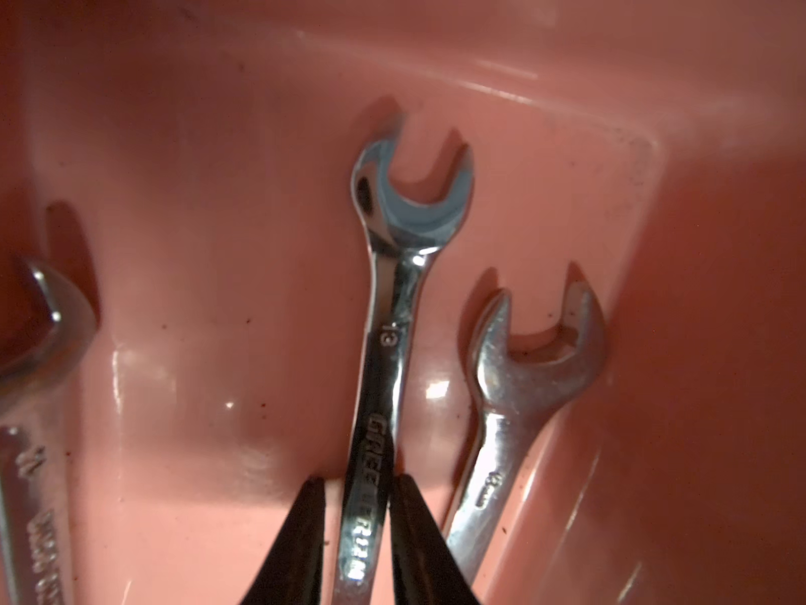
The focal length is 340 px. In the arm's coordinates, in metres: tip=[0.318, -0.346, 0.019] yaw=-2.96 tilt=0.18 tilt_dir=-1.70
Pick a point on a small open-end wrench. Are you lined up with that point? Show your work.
Small open-end wrench: pixel (521, 391)
Spot straight below the gripper: (358, 491)
Error right in the image ≈ 0.040 m
Error up in the image ≈ 0.031 m
Image right, in the arm's axes = (cos(yaw), sin(yaw)) = (cos(-2.96), sin(-2.96)) = (-0.984, -0.181)
Image up, in the arm's axes = (-sin(yaw), cos(yaw)) = (0.181, -0.984)
Move = error right · image right + error up · image up = 0.040 · (-0.984, -0.181) + 0.031 · (0.181, -0.984) = (-0.034, -0.038) m
Target = tip + move = (0.318, -0.346) + (-0.034, -0.038) = (0.284, -0.384) m
Distance to move = √((-0.034)² + (-0.038)²) = 0.051 m
Lined up (within 0.02 m)? 0.051 ≥ 0.02, so no
